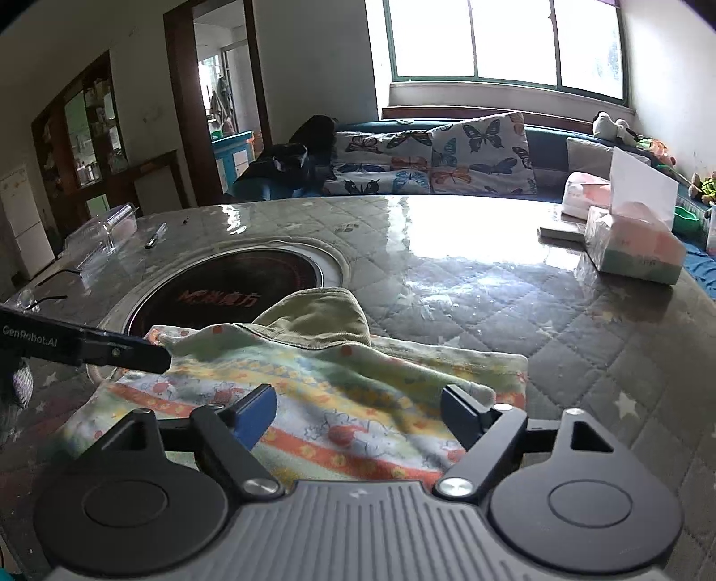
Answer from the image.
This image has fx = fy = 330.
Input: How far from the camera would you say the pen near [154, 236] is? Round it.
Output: 55cm.
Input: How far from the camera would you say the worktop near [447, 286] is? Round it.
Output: 31cm.
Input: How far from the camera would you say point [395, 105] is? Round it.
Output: 224cm.
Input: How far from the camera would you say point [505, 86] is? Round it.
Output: 193cm.
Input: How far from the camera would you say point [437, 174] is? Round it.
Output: 167cm.
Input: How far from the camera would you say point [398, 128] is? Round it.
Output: 177cm.
